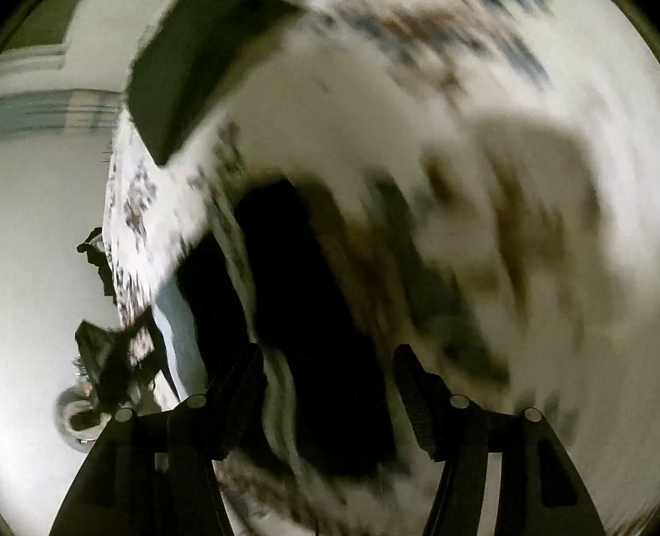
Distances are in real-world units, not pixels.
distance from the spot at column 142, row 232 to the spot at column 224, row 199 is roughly 0.323 metres
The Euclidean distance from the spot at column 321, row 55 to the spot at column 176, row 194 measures 0.273 metres.
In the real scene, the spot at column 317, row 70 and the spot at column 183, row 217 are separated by 0.250 metres, point to point.
